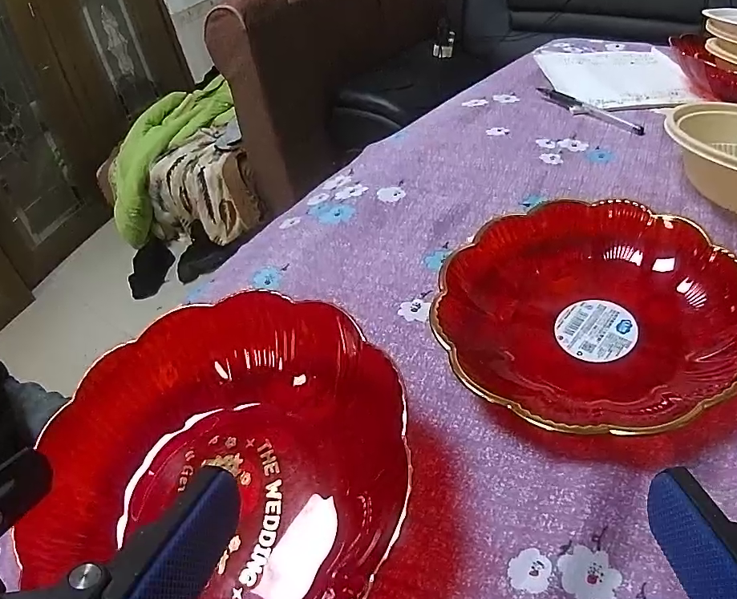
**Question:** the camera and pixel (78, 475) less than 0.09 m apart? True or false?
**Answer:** false

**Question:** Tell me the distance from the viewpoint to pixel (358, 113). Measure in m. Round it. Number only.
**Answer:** 1.3

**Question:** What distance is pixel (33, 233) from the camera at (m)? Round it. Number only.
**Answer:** 2.4

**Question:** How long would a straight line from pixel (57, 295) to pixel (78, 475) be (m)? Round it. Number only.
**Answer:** 2.6

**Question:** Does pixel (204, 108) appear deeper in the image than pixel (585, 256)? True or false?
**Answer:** true

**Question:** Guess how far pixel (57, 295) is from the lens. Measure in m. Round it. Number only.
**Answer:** 2.3

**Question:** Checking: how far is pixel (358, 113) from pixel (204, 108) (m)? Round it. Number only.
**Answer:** 1.1

